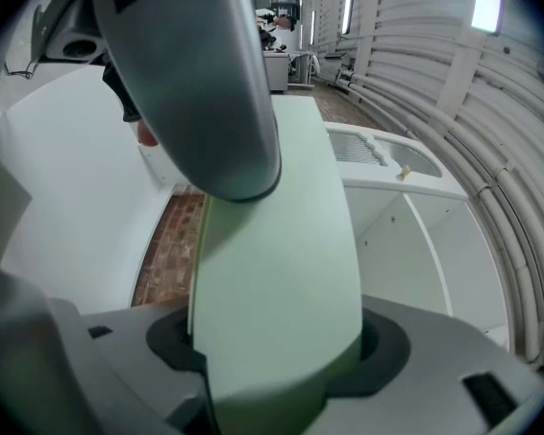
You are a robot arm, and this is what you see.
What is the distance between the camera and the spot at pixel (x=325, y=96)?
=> Roughly 74.2 inches.
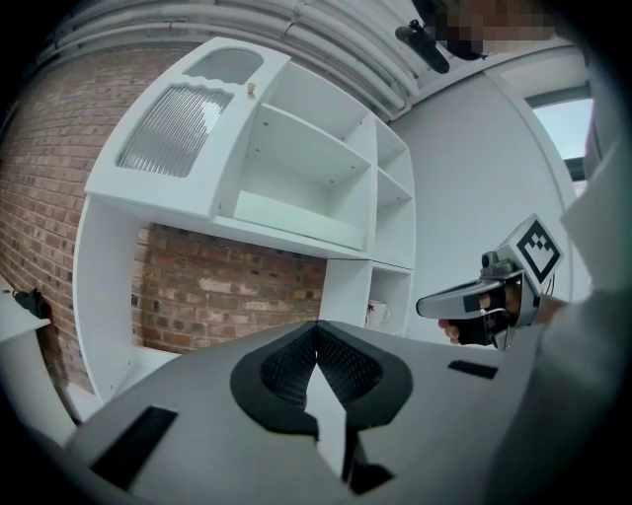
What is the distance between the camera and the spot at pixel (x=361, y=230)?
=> Roughly 17.7 inches.
